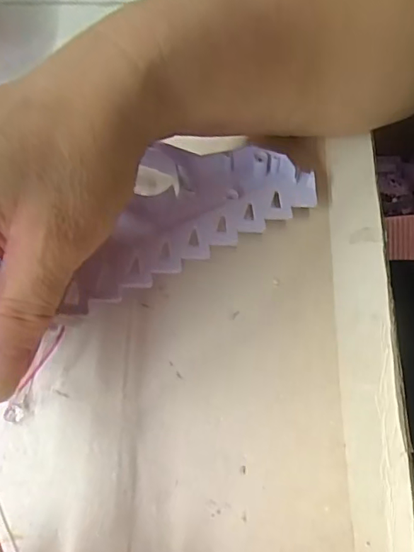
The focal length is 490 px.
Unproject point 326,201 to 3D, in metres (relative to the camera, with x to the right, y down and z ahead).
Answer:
(0.062, -0.036, 0.252)

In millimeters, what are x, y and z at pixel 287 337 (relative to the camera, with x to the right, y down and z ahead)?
(38, 29, 224)

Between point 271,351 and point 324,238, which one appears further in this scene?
point 324,238

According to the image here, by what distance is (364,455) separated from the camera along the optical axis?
0.194 metres

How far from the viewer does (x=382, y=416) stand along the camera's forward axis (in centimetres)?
20.0

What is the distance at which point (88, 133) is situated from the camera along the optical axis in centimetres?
17.5

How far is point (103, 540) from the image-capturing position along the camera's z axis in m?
0.193

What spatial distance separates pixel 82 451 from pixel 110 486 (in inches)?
0.78

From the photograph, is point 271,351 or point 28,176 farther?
point 271,351

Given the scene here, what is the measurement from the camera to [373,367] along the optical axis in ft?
0.689

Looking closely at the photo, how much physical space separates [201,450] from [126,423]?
0.035 metres

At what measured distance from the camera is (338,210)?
0.251m

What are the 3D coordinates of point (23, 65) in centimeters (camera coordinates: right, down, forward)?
(-9.9, -11.5, 32.1)

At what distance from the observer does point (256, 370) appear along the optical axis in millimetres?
218

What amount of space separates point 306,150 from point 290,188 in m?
0.027

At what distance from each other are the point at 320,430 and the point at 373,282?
0.257ft

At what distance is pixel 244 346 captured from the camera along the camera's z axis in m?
0.224

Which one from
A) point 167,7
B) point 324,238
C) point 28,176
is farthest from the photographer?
point 324,238

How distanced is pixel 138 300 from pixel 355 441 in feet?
0.396

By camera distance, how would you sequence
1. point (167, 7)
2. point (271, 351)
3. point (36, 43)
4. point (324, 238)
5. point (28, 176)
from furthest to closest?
point (36, 43) → point (324, 238) → point (271, 351) → point (167, 7) → point (28, 176)

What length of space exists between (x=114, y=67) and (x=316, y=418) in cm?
15.2

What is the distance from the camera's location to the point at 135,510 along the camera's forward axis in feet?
0.646

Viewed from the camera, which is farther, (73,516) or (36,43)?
(36,43)
